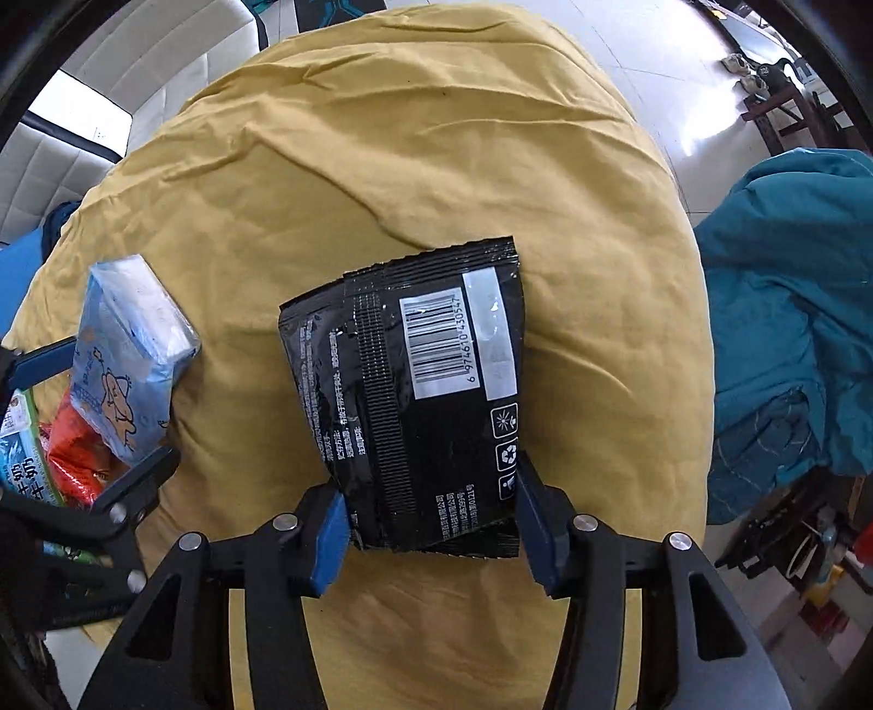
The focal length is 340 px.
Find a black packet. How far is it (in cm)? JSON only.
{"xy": [416, 437], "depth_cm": 9.2}
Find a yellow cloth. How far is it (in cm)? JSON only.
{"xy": [380, 136], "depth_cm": 9.9}
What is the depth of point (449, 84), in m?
0.094
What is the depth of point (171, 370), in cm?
10.1
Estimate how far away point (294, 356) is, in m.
0.095
